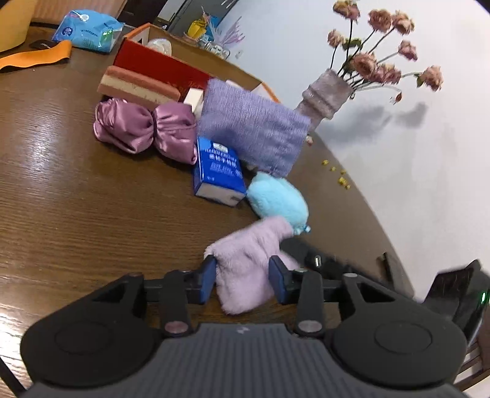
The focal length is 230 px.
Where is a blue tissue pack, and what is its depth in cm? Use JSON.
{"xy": [217, 171], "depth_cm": 22.9}
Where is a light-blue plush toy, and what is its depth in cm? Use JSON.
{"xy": [277, 199], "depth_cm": 25.8}
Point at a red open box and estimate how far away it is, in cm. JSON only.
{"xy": [159, 64], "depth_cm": 25.4}
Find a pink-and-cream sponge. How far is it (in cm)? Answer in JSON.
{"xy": [138, 86], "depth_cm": 21.4}
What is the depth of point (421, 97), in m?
0.573
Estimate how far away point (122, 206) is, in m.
0.165
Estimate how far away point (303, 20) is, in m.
1.127
